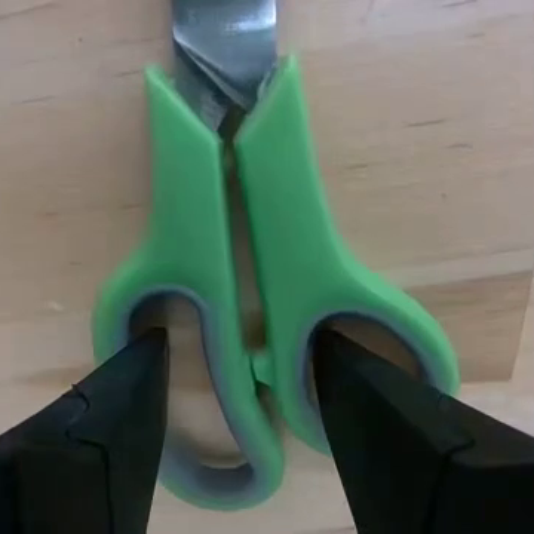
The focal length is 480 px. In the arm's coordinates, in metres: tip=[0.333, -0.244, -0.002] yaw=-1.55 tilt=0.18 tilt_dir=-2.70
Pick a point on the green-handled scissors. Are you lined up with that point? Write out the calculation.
Green-handled scissors: at (321, 287)
Going straight down, the gripper lands at: (247, 355)
Gap right in the image ~ 0.012 m
Gap up in the image ~ 0.022 m
Image right, in the arm's axes = (cos(yaw), sin(yaw)) = (cos(-1.55), sin(-1.55)) = (0.021, -1.000)
Image up, in the arm's axes = (-sin(yaw), cos(yaw)) = (1.000, 0.021)
Move = gap right * image right + gap up * image up = 0.012 * (0.021, -1.000) + 0.022 * (1.000, 0.021) = (0.022, -0.012) m
Goal = tip + move = (0.333, -0.244) + (0.022, -0.012) = (0.355, -0.256) m
Distance to move = sqrt(0.022**2 + (-0.012)**2) = 0.025 m
Lined up (within 0.02 m)? 0.025 >= 0.02, so no
